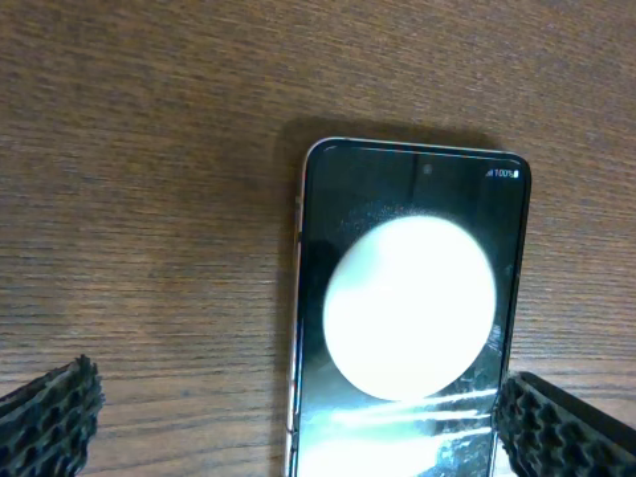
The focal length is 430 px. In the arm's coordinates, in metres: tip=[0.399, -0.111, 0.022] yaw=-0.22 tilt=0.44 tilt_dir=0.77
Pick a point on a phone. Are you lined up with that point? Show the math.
Phone: pixel (411, 233)
Spot straight below the gripper: (277, 344)
Offset right in the image ≈ 0.038 m
Offset up in the image ≈ 0.033 m
Image right, in the arm's axes = (cos(yaw), sin(yaw)) = (cos(-0.22), sin(-0.22)) = (0.976, -0.218)
Image up, in the arm's axes = (-sin(yaw), cos(yaw)) = (0.218, 0.976)
Move = offset right × image right + offset up × image up = 0.038 × (0.976, -0.218) + 0.033 × (0.218, 0.976) = (0.044, 0.024) m
Target = tip + move = (0.399, -0.111) + (0.044, 0.024) = (0.443, -0.087) m
Distance to move = √(0.044² + 0.024²) = 0.050 m
Lined up (within 0.02 m)? 0.050 ≥ 0.02, so no
